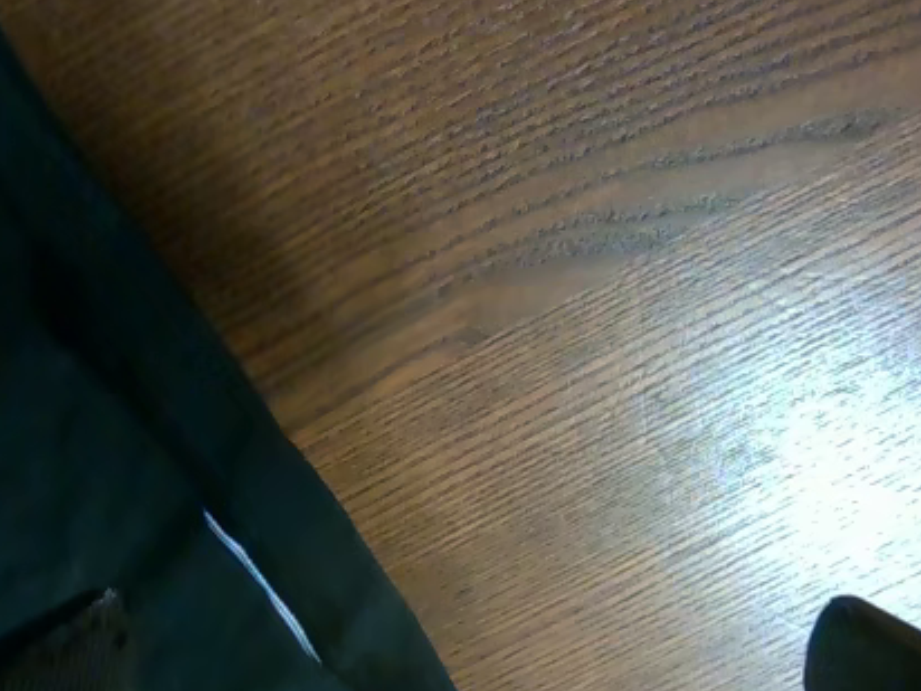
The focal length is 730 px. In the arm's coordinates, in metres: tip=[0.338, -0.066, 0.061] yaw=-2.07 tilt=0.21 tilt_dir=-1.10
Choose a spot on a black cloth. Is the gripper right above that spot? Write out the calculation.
Black cloth: pixel (16, 421)
Where the gripper would land: (432, 439)
Error right in the image ~ -0.090 m
Error up in the image ~ 0.006 m
Image right, in the arm's axes = (cos(yaw), sin(yaw)) = (cos(-2.07), sin(-2.07)) = (-0.479, -0.878)
Image up, in the arm's axes = (-sin(yaw), cos(yaw)) = (0.878, -0.479)
Move = error right * image right + error up * image up = -0.090 * (-0.479, -0.878) + 0.006 * (0.878, -0.479) = (0.048, 0.076) m
New position = tip + move = (0.338, -0.066) + (0.048, 0.076) = (0.386, 0.010) m
Length of the move = sqrt(0.048**2 + 0.076**2) = 0.090 m
Lined up (within 0.02 m)? 0.090 >= 0.02, so no
